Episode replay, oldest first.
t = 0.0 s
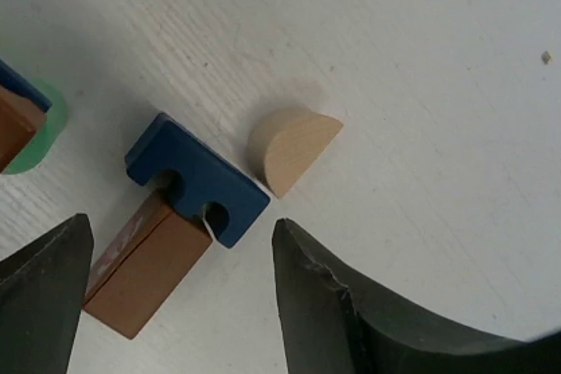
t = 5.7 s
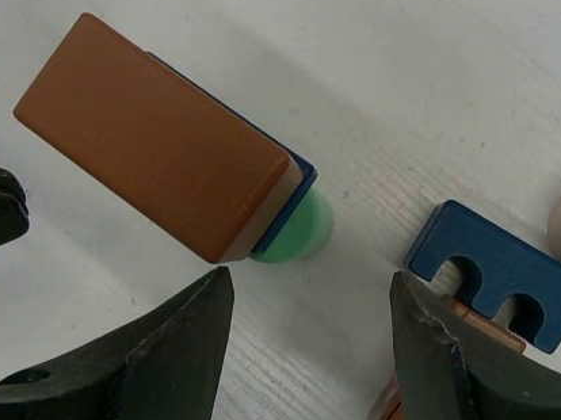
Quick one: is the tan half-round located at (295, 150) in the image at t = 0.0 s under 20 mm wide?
Nope
